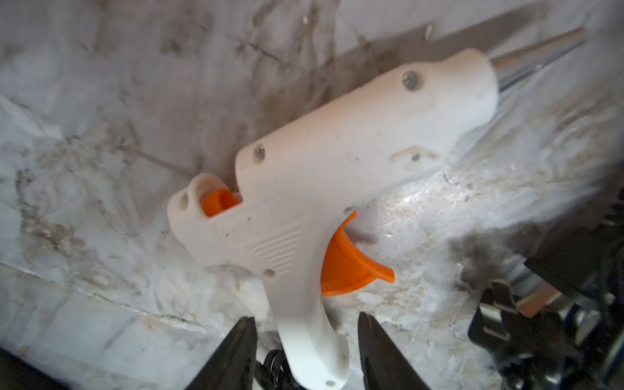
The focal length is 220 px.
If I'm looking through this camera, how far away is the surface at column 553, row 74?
~67mm
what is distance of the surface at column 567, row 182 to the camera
~80mm
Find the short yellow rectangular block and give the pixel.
Not in the image
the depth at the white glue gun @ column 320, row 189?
~64mm
